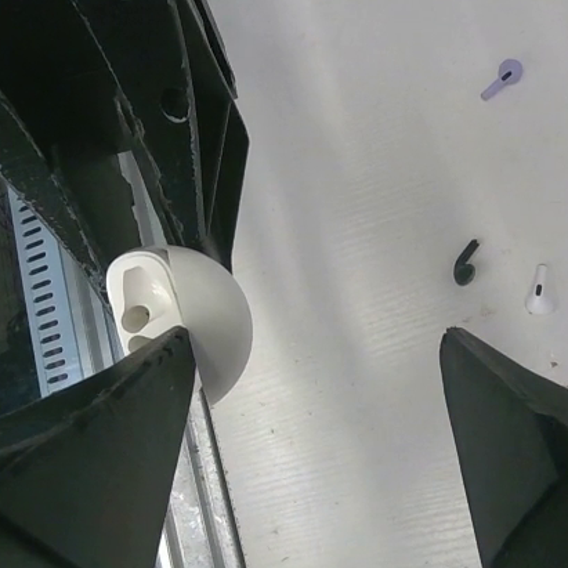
1. How far away along the pointing direction is the white earbud at pixel (541,296) from the gripper fingertips?
Options: 41.7 cm | 12.7 cm | 23.0 cm
12.7 cm
2. How far do the fingertips need to slide left or right to match up with the white earbud at pixel (541,296)?
Options: right 14.1 cm | left 14.1 cm
right 14.1 cm
3. I'm aiming for the lilac earbud at pixel (510,69): left or right from here?
Options: right | left
right
